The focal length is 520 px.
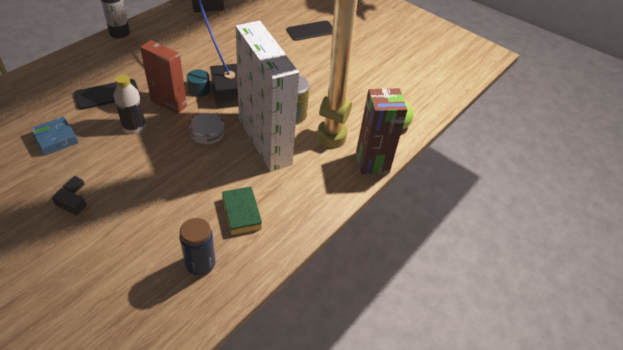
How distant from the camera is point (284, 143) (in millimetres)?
1187

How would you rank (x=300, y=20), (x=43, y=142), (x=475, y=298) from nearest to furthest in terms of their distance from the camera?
(x=43, y=142), (x=300, y=20), (x=475, y=298)

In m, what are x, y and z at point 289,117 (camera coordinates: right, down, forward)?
(-0.048, -0.125, 1.133)

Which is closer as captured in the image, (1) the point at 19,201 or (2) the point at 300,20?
(1) the point at 19,201

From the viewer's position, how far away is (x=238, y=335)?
6.374 ft

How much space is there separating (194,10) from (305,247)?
3.128ft

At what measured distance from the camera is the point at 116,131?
1.288m

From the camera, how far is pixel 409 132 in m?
1.368

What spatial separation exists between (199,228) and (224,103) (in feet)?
1.591

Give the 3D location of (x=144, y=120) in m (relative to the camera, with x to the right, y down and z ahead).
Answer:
(-0.416, -0.136, 1.289)

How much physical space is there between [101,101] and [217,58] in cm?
35.2

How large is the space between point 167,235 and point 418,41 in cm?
102.0

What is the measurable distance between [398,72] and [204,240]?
2.789 ft

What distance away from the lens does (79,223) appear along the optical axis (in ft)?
3.610

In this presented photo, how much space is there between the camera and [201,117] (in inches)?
50.92

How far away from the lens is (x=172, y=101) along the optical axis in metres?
1.321

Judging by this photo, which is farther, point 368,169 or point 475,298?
point 475,298

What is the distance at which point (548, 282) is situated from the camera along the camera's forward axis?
7.212ft

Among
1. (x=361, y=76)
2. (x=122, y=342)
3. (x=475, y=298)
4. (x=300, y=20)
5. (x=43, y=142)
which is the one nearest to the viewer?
(x=122, y=342)

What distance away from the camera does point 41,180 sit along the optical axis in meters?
1.168

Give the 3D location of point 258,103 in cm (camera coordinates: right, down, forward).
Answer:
(-11.9, -16.1, 116.1)

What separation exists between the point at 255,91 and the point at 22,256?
23.04 inches

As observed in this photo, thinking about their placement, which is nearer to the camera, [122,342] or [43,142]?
[122,342]
